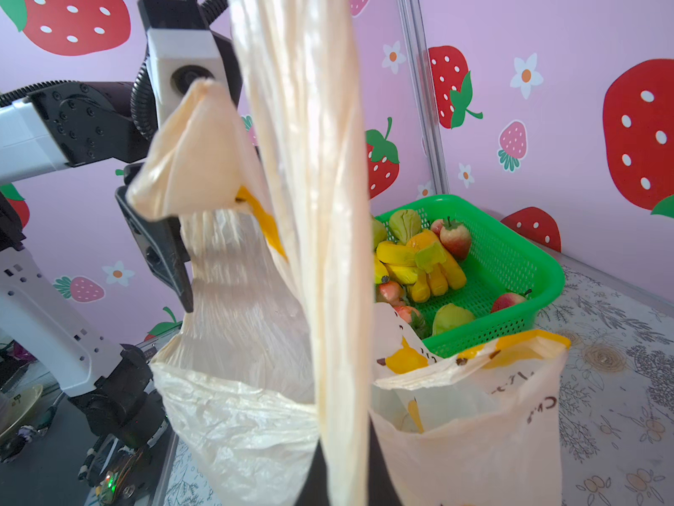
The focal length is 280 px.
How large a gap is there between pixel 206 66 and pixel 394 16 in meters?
0.67

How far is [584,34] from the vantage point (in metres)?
0.35

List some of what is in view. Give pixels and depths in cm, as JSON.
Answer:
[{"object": "green basket", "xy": [518, 262], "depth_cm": 41.7}]

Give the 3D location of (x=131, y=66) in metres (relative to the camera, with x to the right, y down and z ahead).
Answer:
(-0.401, -0.343, 0.564)

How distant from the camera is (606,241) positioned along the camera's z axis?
1.413 ft

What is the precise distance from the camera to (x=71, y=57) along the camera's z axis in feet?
1.77

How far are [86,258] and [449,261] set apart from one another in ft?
2.60

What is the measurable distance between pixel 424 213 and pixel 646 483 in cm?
48.7

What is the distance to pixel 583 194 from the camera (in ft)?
1.44

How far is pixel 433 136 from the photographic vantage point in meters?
0.74

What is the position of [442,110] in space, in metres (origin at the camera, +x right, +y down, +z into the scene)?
(0.265, -0.334, 0.689)

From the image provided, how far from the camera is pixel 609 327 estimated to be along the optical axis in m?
0.36

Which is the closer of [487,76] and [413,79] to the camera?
[487,76]

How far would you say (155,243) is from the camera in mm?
174

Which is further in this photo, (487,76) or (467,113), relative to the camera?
(467,113)

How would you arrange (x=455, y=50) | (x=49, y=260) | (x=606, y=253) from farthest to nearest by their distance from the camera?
(x=49, y=260)
(x=455, y=50)
(x=606, y=253)

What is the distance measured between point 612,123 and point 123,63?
83.3cm

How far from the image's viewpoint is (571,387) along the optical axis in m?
0.33
